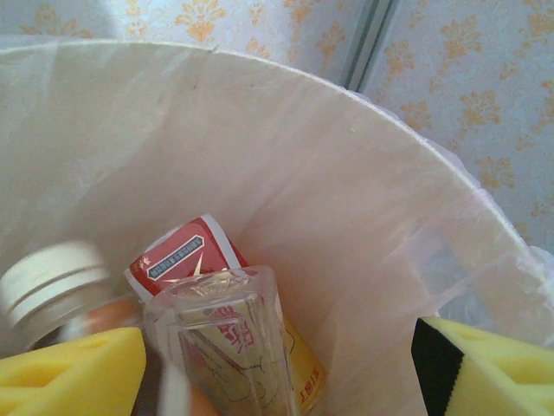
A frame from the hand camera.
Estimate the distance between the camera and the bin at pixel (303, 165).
19.4 centimetres
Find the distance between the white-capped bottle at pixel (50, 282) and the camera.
13.6 centimetres
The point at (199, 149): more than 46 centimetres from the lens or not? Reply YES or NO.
NO
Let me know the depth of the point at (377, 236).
17.3 centimetres
